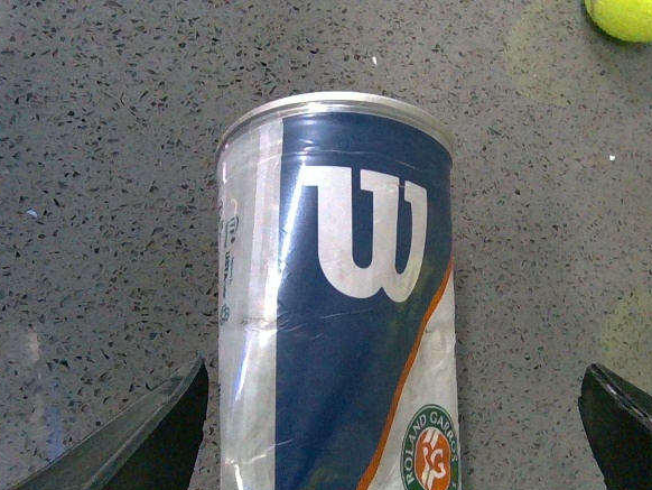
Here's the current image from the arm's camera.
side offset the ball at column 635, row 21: 5.2 inches right.
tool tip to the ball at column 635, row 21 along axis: 6.9 inches.
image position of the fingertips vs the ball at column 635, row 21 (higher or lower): Lower.
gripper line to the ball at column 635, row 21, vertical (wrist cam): 2.7 inches up.
